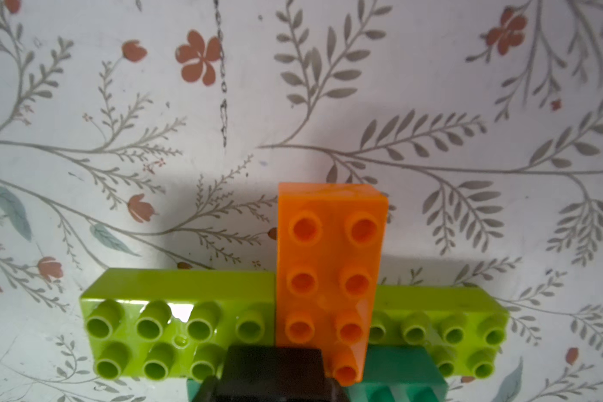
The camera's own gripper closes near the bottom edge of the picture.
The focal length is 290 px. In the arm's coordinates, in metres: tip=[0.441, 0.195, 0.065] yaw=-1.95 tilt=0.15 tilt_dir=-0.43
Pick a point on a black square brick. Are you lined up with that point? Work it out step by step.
Black square brick: at (271, 368)
Spot straight below the gripper: (273, 395)
Gap right in the picture: about -0.001 m
Gap up in the picture: about 0.013 m
Picture right, in the arm's axes = (cos(yaw), sin(yaw)) = (cos(-1.95), sin(-1.95)) = (-0.370, -0.929)
Picture up, in the arm's axes = (-sin(yaw), cos(yaw)) = (0.929, -0.370)
Move = gap right * picture right + gap up * picture up = -0.001 * (-0.370, -0.929) + 0.013 * (0.929, -0.370) = (0.012, -0.004) m
Goal = tip + move = (0.441, 0.195) + (0.012, -0.004) = (0.453, 0.191) m
Distance to move = sqrt(0.012^2 + (-0.004)^2) = 0.013 m
Lined up (within 0.02 m)? 0.013 < 0.02, so yes
